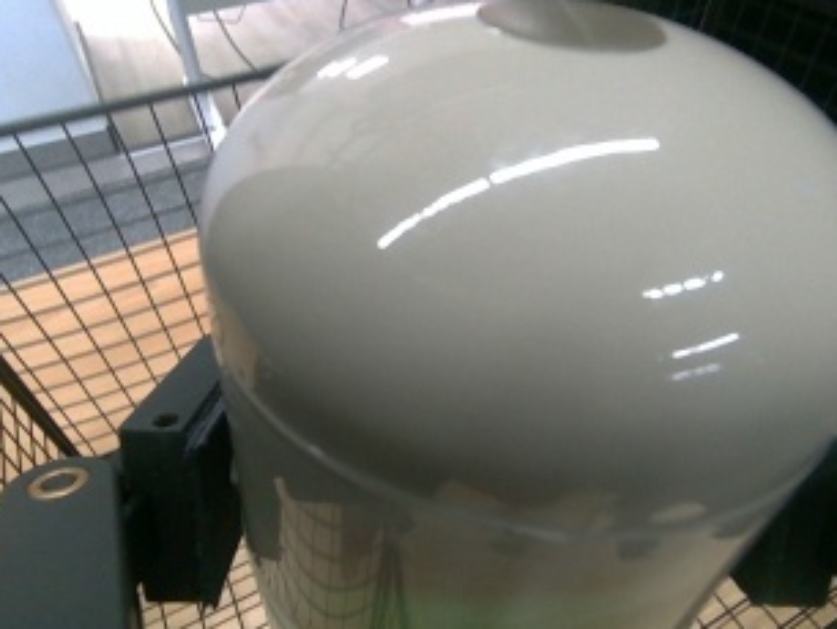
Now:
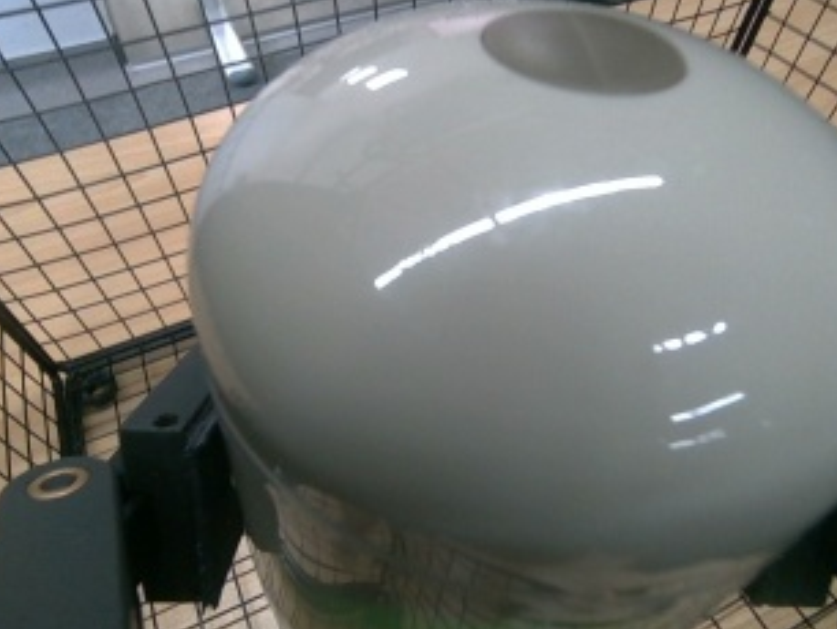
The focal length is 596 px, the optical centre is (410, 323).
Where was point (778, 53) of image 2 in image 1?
hidden
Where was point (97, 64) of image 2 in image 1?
[92, 154]
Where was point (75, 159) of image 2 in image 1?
[94, 270]
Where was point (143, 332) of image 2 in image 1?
hidden
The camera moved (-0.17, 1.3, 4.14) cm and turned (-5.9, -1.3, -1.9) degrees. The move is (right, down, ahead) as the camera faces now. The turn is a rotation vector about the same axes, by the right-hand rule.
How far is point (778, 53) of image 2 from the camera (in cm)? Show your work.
In image 1: hidden, so can't triangulate
Estimated depth ≈ 37.6 cm
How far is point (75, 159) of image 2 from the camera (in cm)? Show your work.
In image 1: (94, 270)
Lens distortion: small
Without the rotation = (94, 270) rotated by (5.9, 1.3, 1.9) degrees = (109, 198)
Disparity in y = 198 − 159 = 39 px
Pixels from centre = 198 − 323 = -125 px
Depth = (focal length × move down − pixels from centre × move ahead) ÷ disparity = (596 × 1.3 − (-125) × 4.14) ÷ 39 = (774.8 − (-517.5)) ÷ 39 = 1292.3 ÷ 39 = 33.1 cm
